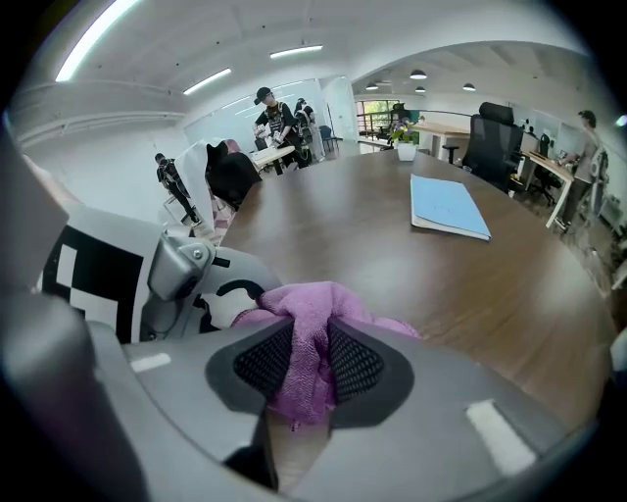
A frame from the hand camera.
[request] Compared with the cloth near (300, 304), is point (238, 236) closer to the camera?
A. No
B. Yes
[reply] A
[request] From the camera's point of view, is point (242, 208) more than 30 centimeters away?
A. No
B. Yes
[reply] B
